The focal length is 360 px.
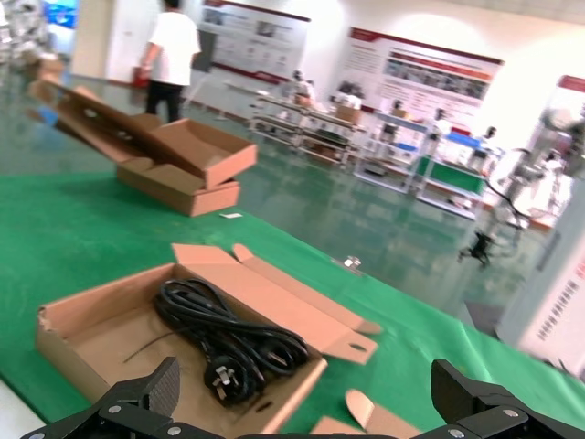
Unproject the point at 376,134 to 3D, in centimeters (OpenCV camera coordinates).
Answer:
(123.2, -129.8, 538.9)

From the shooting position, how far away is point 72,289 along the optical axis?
0.459 m

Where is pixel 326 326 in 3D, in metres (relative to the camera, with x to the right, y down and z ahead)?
(0.047, 0.154, 0.521)

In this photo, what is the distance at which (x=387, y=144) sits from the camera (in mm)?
5287

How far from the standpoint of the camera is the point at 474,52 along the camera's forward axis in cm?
496.3

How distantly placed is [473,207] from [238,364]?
4.997 metres

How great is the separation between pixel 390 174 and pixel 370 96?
49.64 inches

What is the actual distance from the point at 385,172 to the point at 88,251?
520.1cm

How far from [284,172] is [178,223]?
3.924 metres

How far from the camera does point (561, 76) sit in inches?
183.11

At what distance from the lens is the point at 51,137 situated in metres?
3.250

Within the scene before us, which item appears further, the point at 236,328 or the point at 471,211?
the point at 471,211

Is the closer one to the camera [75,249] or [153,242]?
[75,249]

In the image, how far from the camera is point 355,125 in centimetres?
522.3

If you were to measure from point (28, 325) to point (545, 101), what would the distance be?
234.91 inches

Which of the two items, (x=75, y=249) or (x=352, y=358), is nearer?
(x=352, y=358)

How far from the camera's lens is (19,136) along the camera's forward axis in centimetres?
305.6

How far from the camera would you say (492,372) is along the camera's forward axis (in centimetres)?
55.5

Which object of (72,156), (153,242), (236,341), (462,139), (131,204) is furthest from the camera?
(462,139)

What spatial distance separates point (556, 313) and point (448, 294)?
137.9 centimetres

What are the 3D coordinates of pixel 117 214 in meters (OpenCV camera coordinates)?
(-0.342, -0.013, 0.690)

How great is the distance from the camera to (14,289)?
427 millimetres

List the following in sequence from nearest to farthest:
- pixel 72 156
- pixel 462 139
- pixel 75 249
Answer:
1. pixel 75 249
2. pixel 72 156
3. pixel 462 139
